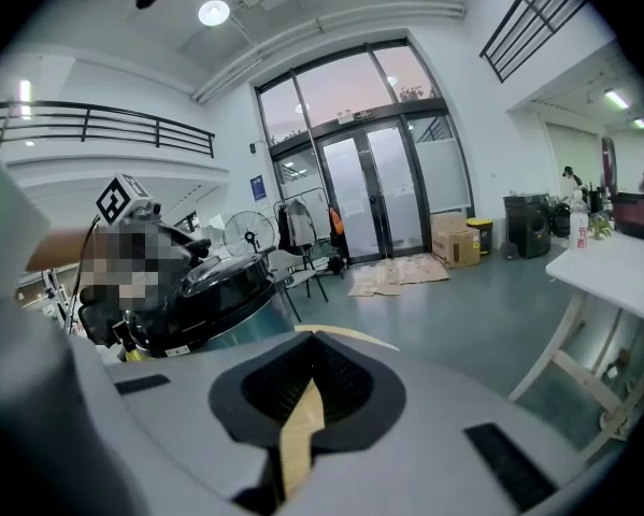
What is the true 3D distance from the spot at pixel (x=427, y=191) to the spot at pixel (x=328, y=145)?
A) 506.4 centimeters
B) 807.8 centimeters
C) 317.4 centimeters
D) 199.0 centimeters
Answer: D) 199.0 centimeters
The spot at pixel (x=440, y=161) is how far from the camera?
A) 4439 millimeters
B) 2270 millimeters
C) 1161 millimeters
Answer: B) 2270 millimeters
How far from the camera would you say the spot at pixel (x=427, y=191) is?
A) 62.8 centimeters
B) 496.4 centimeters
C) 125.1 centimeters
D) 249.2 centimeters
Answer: D) 249.2 centimeters
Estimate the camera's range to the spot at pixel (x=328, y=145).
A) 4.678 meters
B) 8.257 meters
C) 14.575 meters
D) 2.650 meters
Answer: D) 2.650 meters
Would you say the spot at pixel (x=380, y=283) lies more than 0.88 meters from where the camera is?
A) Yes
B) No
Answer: A) Yes
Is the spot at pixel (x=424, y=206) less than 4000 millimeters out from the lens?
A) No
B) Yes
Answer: B) Yes
